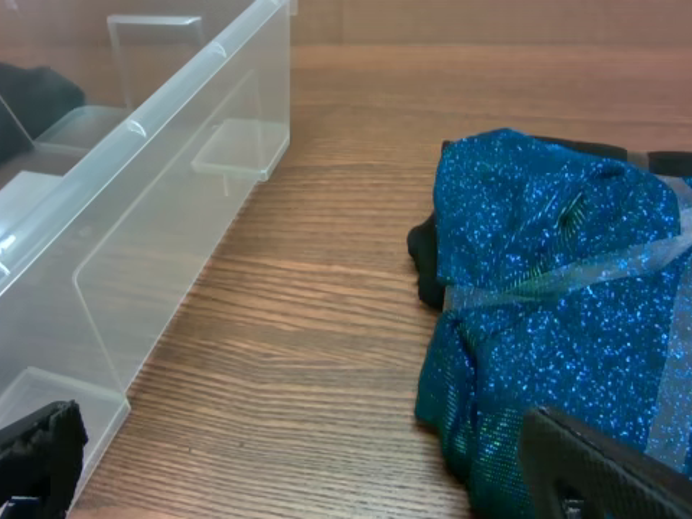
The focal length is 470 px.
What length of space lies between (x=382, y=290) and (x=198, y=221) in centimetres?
12.1

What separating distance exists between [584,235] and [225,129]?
19.3 centimetres

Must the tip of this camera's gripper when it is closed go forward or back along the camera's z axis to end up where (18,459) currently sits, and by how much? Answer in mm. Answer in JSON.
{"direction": "back", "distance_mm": 26}

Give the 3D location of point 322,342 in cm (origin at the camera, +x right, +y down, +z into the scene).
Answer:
(-1.4, 4.8, 26.9)

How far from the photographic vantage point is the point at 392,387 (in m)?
0.250

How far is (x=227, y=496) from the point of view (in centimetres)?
21.0

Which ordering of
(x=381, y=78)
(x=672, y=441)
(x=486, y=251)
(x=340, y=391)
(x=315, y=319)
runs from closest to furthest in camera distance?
1. (x=672, y=441)
2. (x=486, y=251)
3. (x=340, y=391)
4. (x=315, y=319)
5. (x=381, y=78)

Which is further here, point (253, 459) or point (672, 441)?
point (253, 459)

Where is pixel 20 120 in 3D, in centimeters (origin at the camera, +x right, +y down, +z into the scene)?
(-29.3, -12.6, 39.2)

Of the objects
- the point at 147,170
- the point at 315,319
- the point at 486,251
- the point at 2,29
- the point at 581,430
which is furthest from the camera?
the point at 2,29

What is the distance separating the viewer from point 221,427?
0.233 meters

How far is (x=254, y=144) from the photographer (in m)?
0.331

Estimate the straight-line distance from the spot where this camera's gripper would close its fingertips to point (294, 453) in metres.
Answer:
0.143

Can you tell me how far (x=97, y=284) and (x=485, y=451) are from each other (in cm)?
16.7

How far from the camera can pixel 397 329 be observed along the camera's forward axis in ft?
0.906

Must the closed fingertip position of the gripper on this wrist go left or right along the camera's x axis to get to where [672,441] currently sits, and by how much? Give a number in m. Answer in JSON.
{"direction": "right", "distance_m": 0.116}

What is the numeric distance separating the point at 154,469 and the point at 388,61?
475 mm

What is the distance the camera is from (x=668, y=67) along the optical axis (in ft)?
1.657

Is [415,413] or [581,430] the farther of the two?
[415,413]

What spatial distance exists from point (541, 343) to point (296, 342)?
132mm

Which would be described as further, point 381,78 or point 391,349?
point 381,78

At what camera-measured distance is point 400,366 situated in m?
0.258

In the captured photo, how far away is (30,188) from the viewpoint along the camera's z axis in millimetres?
366

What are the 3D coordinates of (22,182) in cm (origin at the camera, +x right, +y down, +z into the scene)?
(-27.8, -6.6, 37.4)

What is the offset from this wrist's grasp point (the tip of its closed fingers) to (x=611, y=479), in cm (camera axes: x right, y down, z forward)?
(4.8, -0.2, -2.2)

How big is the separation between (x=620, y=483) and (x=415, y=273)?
23.7 cm

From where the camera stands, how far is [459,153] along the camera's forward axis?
266 mm
